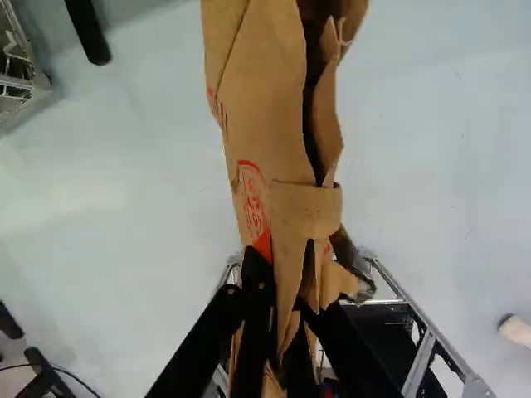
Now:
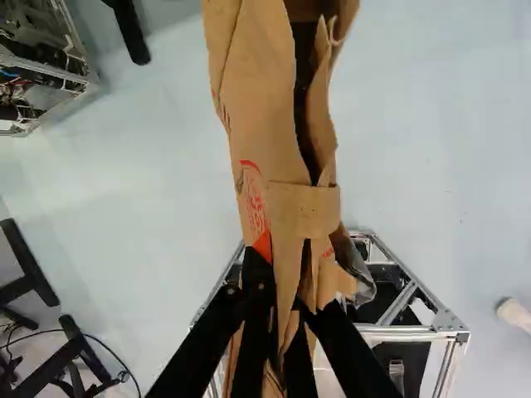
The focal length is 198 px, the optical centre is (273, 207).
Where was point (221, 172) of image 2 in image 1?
[200, 188]
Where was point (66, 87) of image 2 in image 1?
[10, 94]
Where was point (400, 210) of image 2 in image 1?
[401, 227]
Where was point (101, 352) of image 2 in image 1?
[75, 387]
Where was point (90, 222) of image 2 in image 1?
[49, 247]
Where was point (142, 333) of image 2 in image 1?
[117, 366]
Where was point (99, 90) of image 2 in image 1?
[50, 96]
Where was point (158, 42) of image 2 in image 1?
[118, 39]
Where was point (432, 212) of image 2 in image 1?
[435, 229]
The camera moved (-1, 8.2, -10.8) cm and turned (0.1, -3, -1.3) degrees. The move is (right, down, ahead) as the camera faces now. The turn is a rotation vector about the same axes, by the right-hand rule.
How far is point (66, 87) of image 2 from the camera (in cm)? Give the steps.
In image 1: (10, 94)
Lens distortion: too large to triangulate
Depth by eye ≈ 74.3 cm
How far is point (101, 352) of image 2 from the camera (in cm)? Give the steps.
In image 1: (75, 387)
Lens distortion: too large to triangulate
Depth by eye ≈ 130.7 cm
